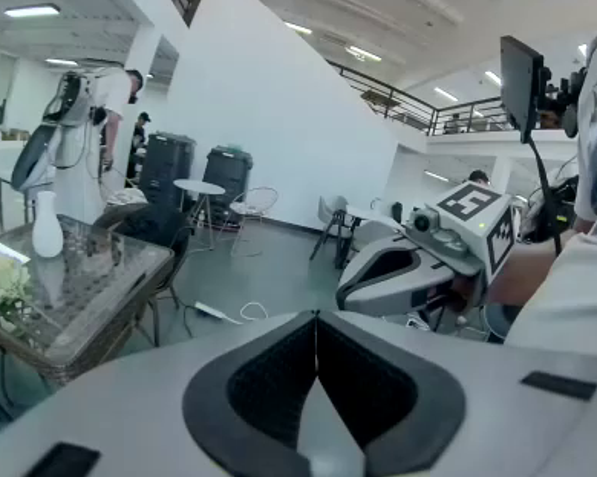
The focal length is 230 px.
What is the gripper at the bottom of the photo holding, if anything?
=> The gripper doesn't appear to be holding anything.
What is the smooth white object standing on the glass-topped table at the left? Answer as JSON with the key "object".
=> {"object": "vase"}
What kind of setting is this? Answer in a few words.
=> A large indoor hall
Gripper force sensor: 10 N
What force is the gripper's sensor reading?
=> The gripper's force sensor reads 10 N.
When you look at this photo, can you tell me which of the two, pixel column 334, row 216 or the table seen at column 110, row 291, is positioned farther away from the camera that took it? Use a full sentence.
=> Looking at pixel column 334, row 216 and the table seen at column 110, row 291, the one further back is pixel column 334, row 216.
